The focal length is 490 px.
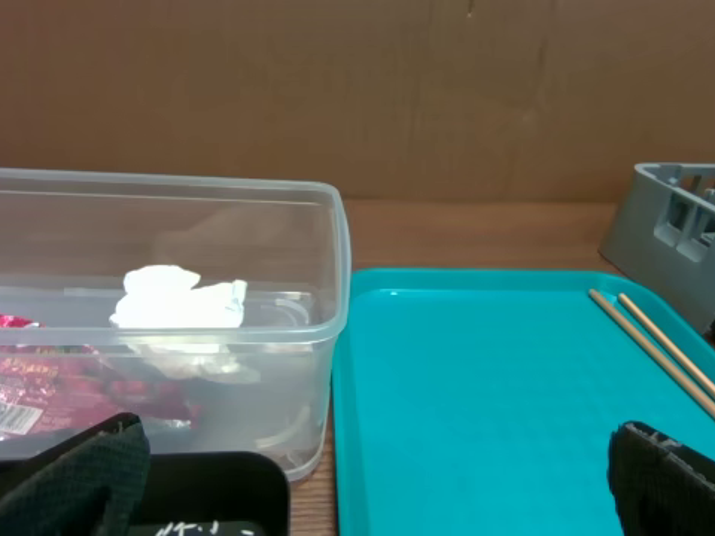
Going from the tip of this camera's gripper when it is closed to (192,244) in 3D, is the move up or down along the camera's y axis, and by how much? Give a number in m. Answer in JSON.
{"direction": "up", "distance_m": 0.052}

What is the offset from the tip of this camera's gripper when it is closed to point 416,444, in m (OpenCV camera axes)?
(0.033, 0.075, 0.201)

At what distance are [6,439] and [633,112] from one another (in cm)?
70.7

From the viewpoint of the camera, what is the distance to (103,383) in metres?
0.229

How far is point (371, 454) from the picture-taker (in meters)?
0.287

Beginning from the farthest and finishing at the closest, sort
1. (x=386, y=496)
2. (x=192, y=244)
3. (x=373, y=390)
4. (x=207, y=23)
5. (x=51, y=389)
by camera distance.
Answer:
1. (x=207, y=23)
2. (x=192, y=244)
3. (x=373, y=390)
4. (x=386, y=496)
5. (x=51, y=389)

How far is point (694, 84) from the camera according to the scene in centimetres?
59.8

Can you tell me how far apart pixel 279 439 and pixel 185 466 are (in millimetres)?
50

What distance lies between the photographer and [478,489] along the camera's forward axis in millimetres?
270

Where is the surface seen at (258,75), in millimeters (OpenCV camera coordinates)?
(-109, -213, 541)

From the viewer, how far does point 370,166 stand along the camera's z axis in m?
0.606

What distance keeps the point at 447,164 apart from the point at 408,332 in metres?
0.302

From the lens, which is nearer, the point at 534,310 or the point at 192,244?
the point at 192,244

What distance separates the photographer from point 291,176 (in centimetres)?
60.4

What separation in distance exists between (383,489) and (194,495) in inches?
3.91

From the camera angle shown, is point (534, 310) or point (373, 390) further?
point (534, 310)

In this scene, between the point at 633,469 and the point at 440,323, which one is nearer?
the point at 633,469

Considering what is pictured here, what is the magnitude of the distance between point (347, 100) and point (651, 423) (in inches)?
17.39

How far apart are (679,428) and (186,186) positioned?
0.386m

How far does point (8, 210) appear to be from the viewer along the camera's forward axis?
364 mm

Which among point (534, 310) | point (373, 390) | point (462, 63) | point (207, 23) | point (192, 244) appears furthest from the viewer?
point (462, 63)

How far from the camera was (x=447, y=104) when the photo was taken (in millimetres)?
577

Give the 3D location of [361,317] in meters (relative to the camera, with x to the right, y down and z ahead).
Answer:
(0.004, 0.041, 0.401)

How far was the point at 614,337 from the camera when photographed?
15.67 inches

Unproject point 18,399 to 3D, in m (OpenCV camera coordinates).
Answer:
(-0.160, 0.063, 0.235)

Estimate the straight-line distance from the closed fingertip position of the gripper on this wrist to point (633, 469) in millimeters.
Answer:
48

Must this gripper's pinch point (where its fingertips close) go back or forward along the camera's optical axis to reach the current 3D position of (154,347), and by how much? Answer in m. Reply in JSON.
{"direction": "forward", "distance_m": 0.120}
